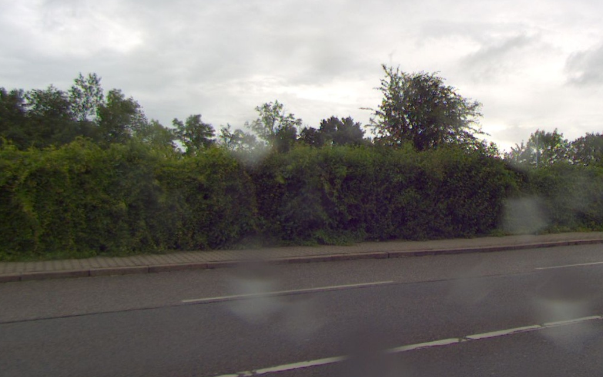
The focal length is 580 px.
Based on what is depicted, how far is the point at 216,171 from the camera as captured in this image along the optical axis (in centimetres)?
1329

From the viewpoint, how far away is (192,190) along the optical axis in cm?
1306

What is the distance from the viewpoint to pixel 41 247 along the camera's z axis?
11.6 metres

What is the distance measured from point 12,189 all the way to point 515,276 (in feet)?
30.3

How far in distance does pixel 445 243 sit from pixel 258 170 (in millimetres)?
4721

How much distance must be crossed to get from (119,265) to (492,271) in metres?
6.25

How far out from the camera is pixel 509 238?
1442 centimetres

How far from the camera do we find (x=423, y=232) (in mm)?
15109

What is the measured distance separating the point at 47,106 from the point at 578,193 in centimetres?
6703

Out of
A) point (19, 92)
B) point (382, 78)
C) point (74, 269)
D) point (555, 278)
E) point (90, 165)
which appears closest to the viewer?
point (555, 278)

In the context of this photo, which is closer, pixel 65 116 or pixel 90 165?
pixel 90 165

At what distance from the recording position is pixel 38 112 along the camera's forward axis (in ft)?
239

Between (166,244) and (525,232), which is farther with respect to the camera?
(525,232)

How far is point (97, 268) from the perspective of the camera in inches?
400

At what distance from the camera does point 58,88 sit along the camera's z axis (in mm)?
74042

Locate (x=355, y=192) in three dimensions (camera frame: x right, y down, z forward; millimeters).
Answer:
(1396, 80, 14690)

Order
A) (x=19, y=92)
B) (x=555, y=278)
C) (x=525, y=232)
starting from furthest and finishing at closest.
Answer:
1. (x=19, y=92)
2. (x=525, y=232)
3. (x=555, y=278)

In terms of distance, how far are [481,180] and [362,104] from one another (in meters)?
5.24

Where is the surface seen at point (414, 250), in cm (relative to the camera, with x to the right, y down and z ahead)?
(254, 134, 1273)

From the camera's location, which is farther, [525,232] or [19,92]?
[19,92]

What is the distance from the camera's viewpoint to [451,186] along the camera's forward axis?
52.1 ft

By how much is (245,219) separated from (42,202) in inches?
154

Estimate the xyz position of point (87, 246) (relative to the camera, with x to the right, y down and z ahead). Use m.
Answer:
(-4.11, 1.07, 11.96)
